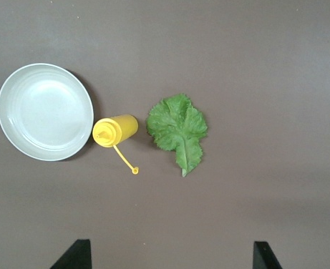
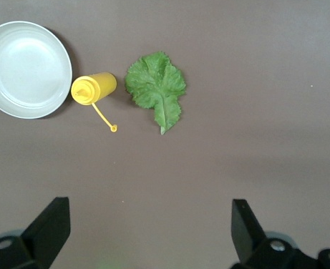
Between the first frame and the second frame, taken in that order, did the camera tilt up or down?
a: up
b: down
b
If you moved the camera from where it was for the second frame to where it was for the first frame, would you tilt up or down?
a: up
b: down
a
